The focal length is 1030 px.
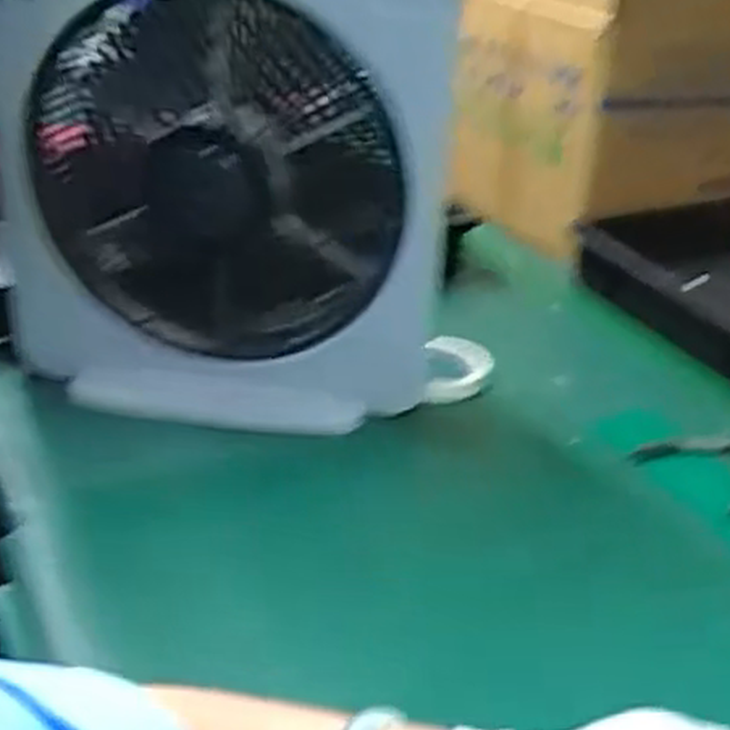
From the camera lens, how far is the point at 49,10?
2.530ft

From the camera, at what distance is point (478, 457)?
0.886m

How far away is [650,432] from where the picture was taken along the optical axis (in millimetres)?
915

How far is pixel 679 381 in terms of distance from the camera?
0.970 metres

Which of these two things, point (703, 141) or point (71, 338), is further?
point (703, 141)

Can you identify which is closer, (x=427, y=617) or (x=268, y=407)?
(x=427, y=617)

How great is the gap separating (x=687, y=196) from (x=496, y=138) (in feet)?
0.801

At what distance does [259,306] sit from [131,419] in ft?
0.482

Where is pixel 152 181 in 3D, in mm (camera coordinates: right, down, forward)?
(-171, -147, 843)

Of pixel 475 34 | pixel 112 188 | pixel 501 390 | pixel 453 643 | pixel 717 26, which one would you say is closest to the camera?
pixel 453 643

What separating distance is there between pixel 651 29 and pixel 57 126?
63.1 centimetres

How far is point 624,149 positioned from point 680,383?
0.358 metres

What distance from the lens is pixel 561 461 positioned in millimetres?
878

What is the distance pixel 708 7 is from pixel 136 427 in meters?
0.735

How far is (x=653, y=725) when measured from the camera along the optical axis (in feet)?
1.327

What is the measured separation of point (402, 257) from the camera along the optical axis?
843mm

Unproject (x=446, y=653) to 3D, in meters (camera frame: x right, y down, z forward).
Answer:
(0.062, 0.217, 0.766)

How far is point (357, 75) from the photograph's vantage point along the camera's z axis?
75.4 centimetres

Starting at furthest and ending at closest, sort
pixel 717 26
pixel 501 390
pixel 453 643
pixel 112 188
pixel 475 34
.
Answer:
pixel 475 34, pixel 717 26, pixel 501 390, pixel 112 188, pixel 453 643

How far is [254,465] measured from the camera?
84.7 cm

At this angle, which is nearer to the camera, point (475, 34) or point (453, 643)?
point (453, 643)

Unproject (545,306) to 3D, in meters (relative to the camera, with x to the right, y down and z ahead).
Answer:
(0.193, -0.063, 1.095)

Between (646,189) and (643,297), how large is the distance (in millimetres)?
228
